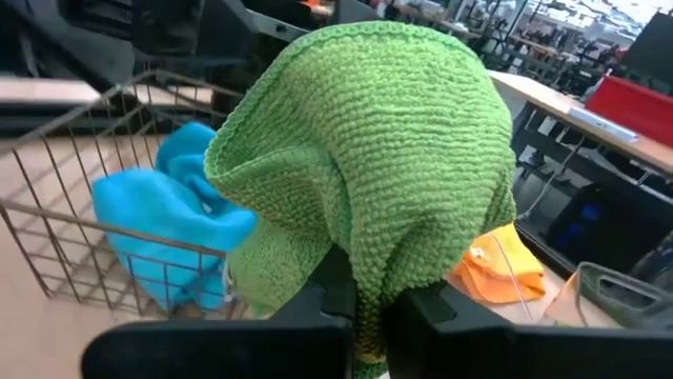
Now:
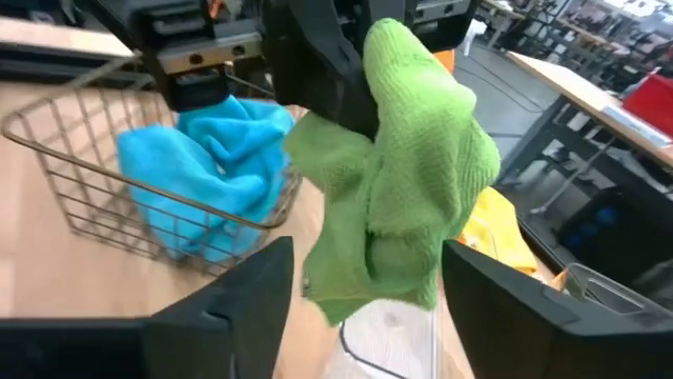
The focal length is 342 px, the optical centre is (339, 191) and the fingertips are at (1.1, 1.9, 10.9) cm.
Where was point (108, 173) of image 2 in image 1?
[85, 221]
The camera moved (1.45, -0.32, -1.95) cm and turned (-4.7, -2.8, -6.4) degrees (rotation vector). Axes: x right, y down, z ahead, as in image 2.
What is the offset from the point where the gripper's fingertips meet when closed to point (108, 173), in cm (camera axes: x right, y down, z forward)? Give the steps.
Match in image 1: (85, 221)
Lens distortion: small
Corrected for the turn = (85, 221) rotated by (4.7, 2.8, 6.4) degrees = (110, 166)
Disparity in y = 166 - 173 = -7 px, too small to triangulate
Estimated depth ≈ 24.3 cm
Right of the camera ≈ -16.6 cm
Down from the camera ≈ -1.3 cm
Offset = (right, down, depth) - fingertips = (-16.6, -1.3, 24.3) - (1.1, 1.9, 10.9) = (-17.7, -3.2, 13.4) cm
Between the fingers? no
